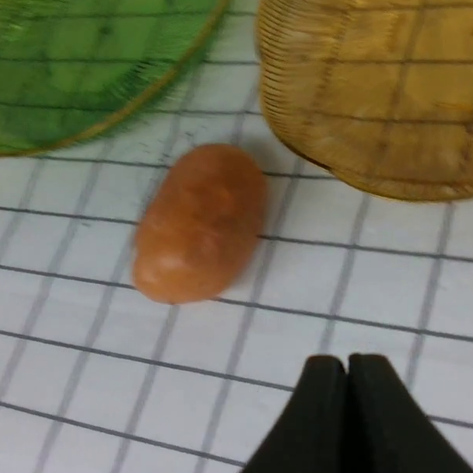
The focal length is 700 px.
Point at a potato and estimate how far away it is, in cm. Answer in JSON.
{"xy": [202, 220], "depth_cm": 35.8}
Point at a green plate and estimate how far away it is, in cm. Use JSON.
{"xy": [85, 12], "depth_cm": 53.5}
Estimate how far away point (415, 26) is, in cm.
42.4
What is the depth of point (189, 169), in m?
0.376
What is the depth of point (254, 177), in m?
0.384
